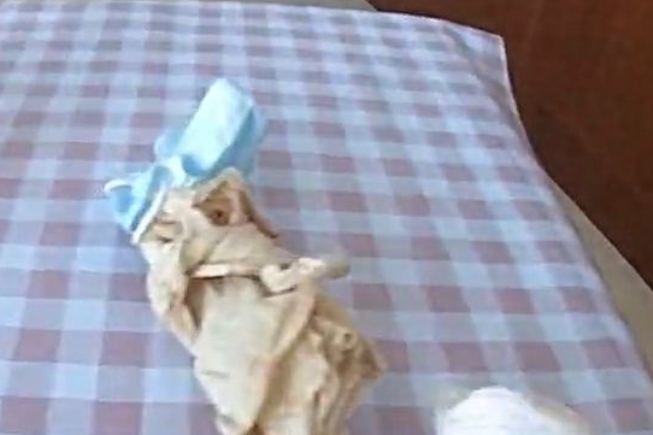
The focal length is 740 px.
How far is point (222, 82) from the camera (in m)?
0.270
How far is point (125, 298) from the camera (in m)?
0.256
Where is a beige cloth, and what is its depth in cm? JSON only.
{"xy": [287, 366], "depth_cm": 18.9}
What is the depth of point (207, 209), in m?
0.229
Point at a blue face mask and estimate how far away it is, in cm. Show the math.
Location: (219, 137)
Edge pixels: (125, 232), (255, 106)
Size in pixels = √((255 − 125)² + (232 − 106)²) = 181 px
Physical size ≈ 6.7 cm
Distance = focal length × physical size ÷ size in pixels = 740 × 6.7 ÷ 181 = 27.4 cm
